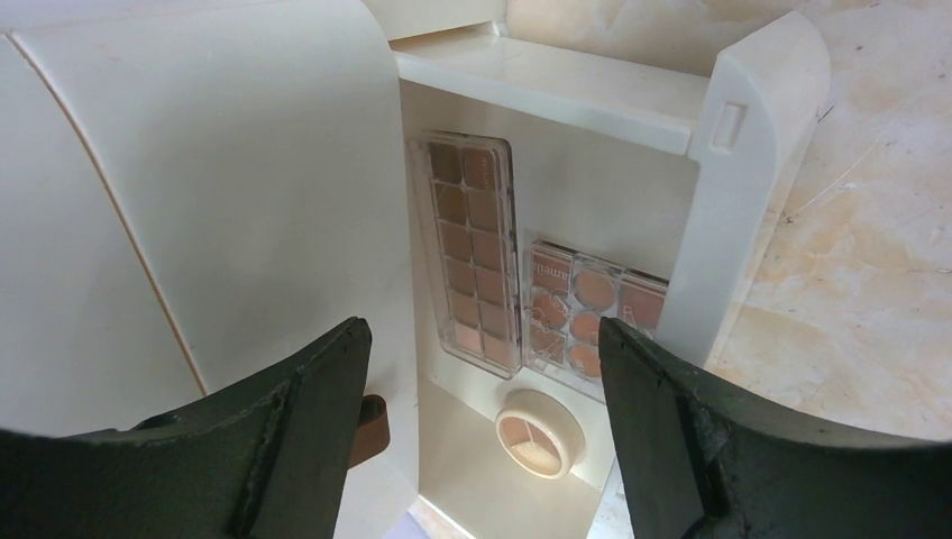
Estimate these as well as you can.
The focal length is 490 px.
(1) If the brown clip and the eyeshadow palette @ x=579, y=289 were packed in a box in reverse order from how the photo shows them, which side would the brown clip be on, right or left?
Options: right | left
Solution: right
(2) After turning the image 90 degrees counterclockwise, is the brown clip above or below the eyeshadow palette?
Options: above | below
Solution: below
